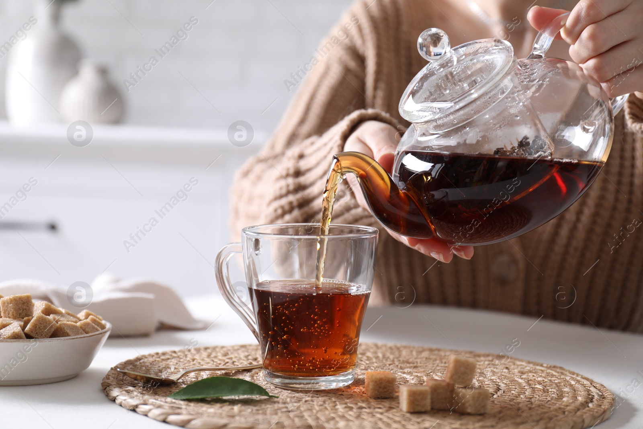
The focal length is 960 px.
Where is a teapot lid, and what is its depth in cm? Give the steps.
Position in the image: (453, 76)
Edge pixels: (399, 112), (506, 41)
Size in the image = √((506 − 399)² + (112 − 41)²) = 128 px
Physical size ≈ 7.7 cm
Distance from the camera = focal length × physical size ÷ size in the image = 960 × 7.7 ÷ 128 = 57.8 cm
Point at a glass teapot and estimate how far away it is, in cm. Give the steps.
Position in the image: (488, 141)
Edge pixels: (326, 187), (599, 87)
Size in the image = √((599 − 326)² + (187 − 87)²) = 291 px
Physical size ≈ 17.7 cm
Distance from the camera = focal length × physical size ÷ size in the image = 960 × 17.7 ÷ 291 = 58.4 cm
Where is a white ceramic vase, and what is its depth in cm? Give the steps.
Position in the image: (91, 96)
Edge pixels: (70, 80), (119, 120)
Size in the image = √((119 − 70)² + (120 − 80)²) = 63 px
Physical size ≈ 10.2 cm
Distance from the camera = focal length × physical size ÷ size in the image = 960 × 10.2 ÷ 63 = 155.4 cm
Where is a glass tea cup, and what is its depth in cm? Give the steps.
Position in the image: (299, 305)
Edge pixels: (291, 224), (318, 388)
Size in the image = √((318 − 291)² + (388 − 224)²) = 166 px
Physical size ≈ 10.7 cm
Distance from the camera = focal length × physical size ÷ size in the image = 960 × 10.7 ÷ 166 = 61.9 cm
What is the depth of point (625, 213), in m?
0.952
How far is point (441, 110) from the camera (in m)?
0.573
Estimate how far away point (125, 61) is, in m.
1.753
